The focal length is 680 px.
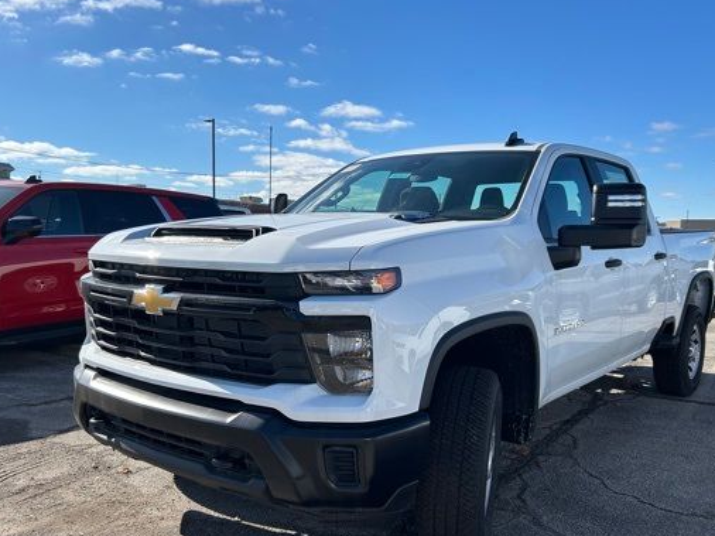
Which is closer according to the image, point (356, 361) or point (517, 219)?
point (356, 361)

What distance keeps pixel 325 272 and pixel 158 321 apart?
0.85m

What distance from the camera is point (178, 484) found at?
3.71 meters

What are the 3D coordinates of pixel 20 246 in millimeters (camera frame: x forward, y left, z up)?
(6204, 3074, 191)

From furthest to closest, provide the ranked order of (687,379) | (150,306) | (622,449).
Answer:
1. (687,379)
2. (622,449)
3. (150,306)

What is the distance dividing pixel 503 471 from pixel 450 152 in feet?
6.48

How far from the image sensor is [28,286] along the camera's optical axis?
6224 mm

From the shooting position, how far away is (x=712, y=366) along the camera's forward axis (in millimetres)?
7481

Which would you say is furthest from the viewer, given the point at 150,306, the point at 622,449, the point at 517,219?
the point at 622,449

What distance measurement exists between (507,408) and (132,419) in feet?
5.87

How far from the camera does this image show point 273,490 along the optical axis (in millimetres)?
2408

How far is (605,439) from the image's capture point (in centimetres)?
470

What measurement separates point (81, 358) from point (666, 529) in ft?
9.89

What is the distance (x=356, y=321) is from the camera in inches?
93.8

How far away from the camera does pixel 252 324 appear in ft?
8.36

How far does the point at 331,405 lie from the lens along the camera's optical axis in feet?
7.79

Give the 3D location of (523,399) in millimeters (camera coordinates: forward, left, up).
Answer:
(3312, -820, -649)

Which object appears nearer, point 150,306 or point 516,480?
point 150,306

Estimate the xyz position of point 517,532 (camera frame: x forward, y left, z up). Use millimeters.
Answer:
(3210, -773, -1274)

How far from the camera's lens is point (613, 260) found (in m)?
4.16

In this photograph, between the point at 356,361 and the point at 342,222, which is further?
the point at 342,222

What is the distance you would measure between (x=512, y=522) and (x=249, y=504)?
1.36 meters

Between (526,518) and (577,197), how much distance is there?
1.96 m
